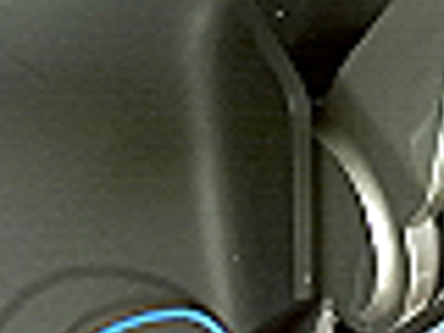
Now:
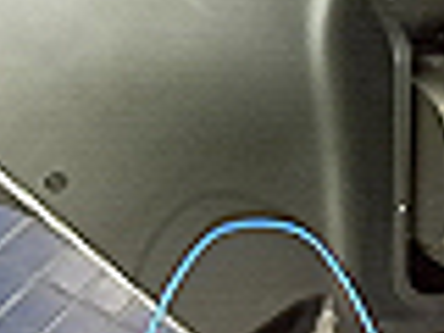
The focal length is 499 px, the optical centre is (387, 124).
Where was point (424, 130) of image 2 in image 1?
[328, 187]
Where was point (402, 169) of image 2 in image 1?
[305, 230]
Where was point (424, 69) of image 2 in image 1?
[327, 115]
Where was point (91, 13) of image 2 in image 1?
out of view
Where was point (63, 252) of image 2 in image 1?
out of view
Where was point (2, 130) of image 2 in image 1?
out of view
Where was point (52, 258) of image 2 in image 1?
out of view
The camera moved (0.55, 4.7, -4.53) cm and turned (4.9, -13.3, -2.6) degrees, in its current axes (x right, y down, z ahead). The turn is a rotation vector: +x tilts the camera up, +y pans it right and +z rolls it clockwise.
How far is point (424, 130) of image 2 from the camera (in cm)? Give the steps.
In image 1: (328, 187)
Lens distortion: small
Without the rotation = (328, 187) rotated by (-4.9, 13.3, 2.6) degrees = (441, 231)
Shift in y = 231 - 130 = 101 px
Pixels from centre = 231 - 124 = 107 px
Depth = (focal length * move down - pixels from centre * move ahead) / shift = (499 * 4.7 - 107 * (-4.53)) / 101 = (2345.3 - (-484.71)) / 101 = 2830.01 / 101 = 28.0 cm
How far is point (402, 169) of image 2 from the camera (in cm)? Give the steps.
In image 1: (305, 230)
Lens distortion: small
Without the rotation = (305, 230) rotated by (-4.9, 13.3, 2.6) degrees = (415, 273)
Shift in y = 273 - 169 = 104 px
Pixels from centre = 273 - 124 = 149 px
Depth = (focal length * move down - pixels from centre * move ahead) / shift = (499 * 4.7 - 149 * (-4.53)) / 104 = (2345.3 - (-674.97)) / 104 = 3020.27 / 104 = 29.0 cm
